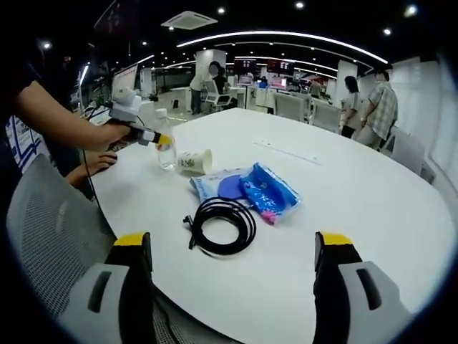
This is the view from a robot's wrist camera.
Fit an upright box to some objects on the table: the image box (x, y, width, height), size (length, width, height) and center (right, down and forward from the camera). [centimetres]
coiled black cable: [183, 197, 73, 58], [12.6, 11.8, 2.7], [-1.3, 10.1, 26.9] cm

